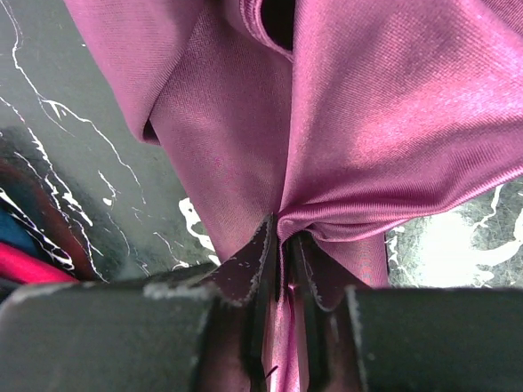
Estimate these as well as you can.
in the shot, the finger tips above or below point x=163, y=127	below
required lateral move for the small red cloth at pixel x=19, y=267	left
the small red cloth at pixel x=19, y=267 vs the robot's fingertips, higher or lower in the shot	lower
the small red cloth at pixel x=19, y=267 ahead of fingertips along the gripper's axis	33 millimeters
